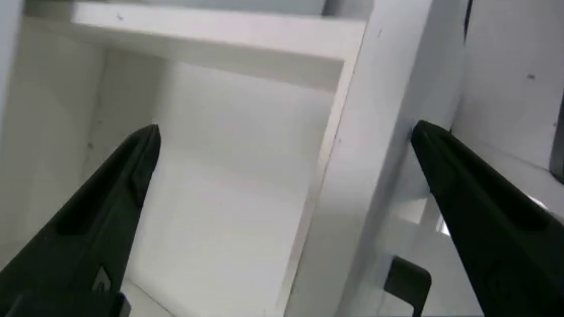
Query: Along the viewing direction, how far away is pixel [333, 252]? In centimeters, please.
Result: 12.4
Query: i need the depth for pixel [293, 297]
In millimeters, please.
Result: 130
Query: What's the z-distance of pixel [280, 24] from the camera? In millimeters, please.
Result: 148
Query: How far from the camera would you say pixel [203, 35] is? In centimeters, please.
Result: 16.7
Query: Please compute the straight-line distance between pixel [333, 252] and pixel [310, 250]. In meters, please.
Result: 0.009
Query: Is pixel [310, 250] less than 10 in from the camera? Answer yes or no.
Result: Yes.
